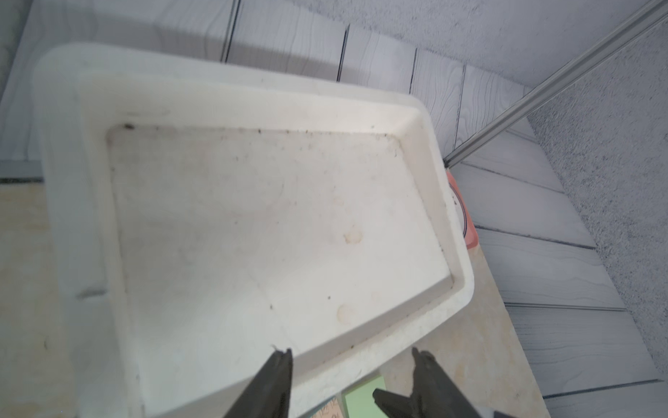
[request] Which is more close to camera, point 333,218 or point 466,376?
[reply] point 333,218
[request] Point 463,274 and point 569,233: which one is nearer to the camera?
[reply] point 463,274
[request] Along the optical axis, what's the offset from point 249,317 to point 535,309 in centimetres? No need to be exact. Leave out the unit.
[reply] 44
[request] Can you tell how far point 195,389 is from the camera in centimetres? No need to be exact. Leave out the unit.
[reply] 14
